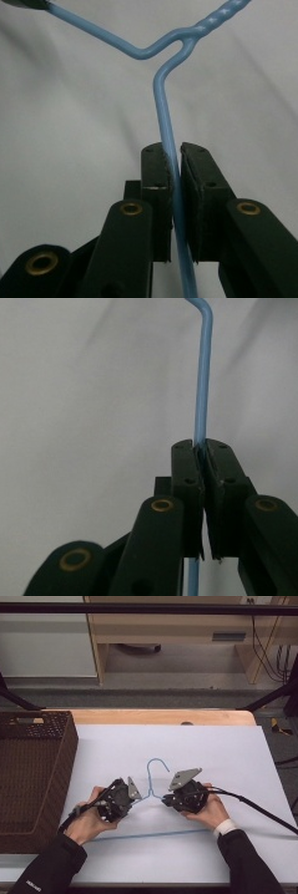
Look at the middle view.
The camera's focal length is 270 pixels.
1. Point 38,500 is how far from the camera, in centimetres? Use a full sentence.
The distance between the lens and point 38,500 is 16.3 centimetres.
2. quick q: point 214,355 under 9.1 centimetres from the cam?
Nope.
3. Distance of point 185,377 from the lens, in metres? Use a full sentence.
From where the picture was taken, point 185,377 is about 0.144 metres away.
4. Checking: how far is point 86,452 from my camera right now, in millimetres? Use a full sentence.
From where the picture was taken, point 86,452 is about 157 millimetres away.
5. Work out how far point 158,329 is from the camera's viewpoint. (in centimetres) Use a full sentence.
The z-distance from the camera to point 158,329 is 15.4 centimetres.
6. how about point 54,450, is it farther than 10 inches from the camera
Nope.
